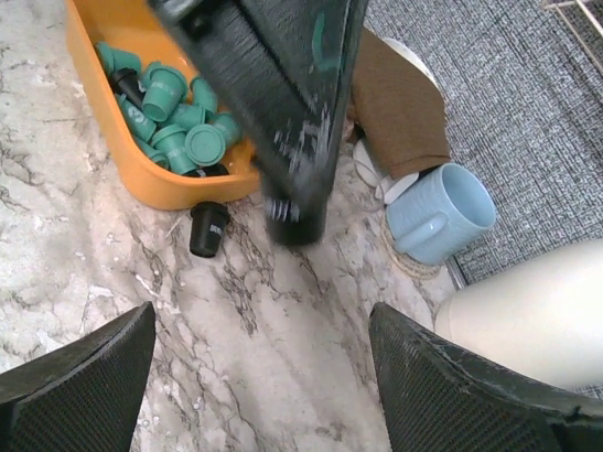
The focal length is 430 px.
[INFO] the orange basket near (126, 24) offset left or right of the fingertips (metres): left by 0.146
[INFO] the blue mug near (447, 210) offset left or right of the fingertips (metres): right by 0.199
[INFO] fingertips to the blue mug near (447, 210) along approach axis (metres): 0.268
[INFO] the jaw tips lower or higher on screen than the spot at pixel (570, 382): higher
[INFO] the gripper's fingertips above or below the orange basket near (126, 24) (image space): below
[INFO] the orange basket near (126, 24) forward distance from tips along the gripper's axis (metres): 0.404
